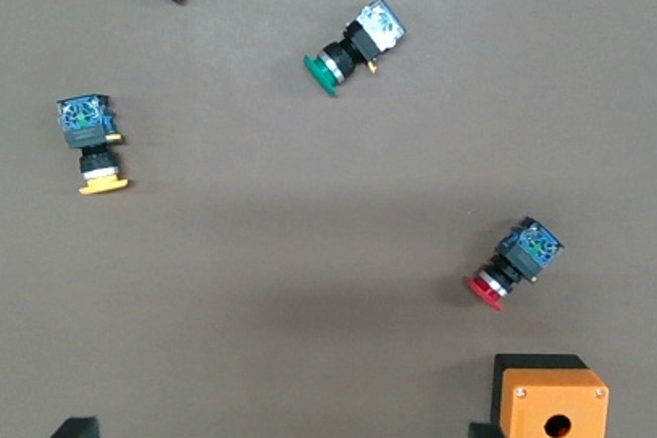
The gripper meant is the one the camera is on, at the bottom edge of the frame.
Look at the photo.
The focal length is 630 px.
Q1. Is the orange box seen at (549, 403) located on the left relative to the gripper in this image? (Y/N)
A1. N

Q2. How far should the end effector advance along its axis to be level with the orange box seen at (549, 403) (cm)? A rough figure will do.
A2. about 32 centimetres

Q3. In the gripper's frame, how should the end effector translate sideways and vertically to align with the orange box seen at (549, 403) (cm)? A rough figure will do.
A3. right: 19 centimetres, down: 14 centimetres

